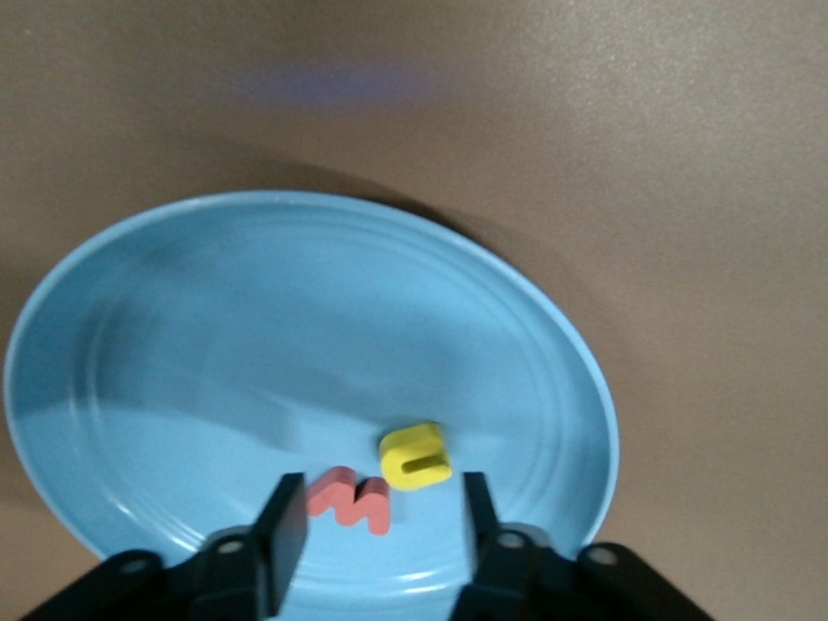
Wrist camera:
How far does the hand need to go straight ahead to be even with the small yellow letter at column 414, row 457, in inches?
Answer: 0.3 inches.
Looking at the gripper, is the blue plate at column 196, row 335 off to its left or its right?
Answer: Left.
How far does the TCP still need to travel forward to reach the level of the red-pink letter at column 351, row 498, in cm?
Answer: 2.4 centimetres.
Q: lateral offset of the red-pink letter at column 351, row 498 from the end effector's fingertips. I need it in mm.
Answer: 14 millimetres left.
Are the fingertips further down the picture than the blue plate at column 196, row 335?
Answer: Yes.
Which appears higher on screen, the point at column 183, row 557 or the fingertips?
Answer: The fingertips.
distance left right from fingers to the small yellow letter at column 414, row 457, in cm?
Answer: 1.0 centimetres right.
